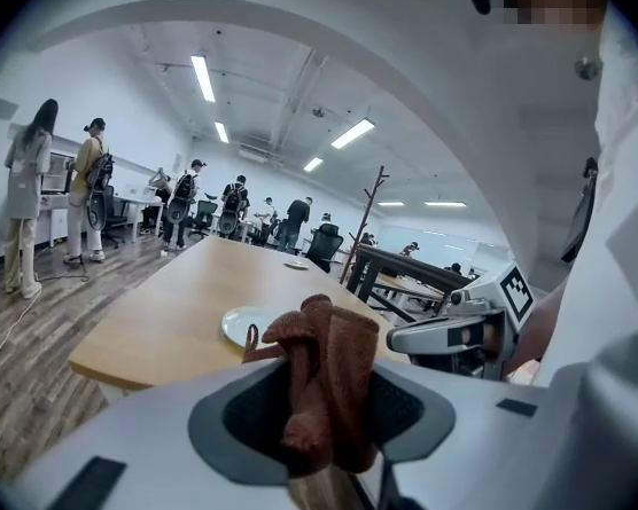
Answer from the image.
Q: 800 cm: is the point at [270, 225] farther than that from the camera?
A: Nope
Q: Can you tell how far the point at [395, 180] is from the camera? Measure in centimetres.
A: I'd say 509.4 cm.
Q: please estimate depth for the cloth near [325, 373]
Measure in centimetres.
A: Estimated at 7.4 cm.
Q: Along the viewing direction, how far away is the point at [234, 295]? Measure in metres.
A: Roughly 0.446 m.
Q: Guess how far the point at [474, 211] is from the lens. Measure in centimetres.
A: About 382.3 cm from the camera.
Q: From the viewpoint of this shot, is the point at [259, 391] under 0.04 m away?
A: Nope
